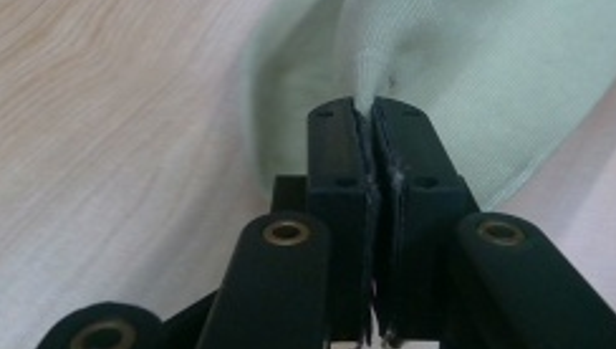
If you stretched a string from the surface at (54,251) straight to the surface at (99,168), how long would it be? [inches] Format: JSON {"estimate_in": 1.1}
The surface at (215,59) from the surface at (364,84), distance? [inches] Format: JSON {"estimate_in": 3.1}
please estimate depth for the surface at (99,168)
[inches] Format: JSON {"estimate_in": 6.8}
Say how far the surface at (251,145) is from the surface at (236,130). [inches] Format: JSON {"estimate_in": 0.3}
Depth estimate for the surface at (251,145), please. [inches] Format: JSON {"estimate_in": 6.9}
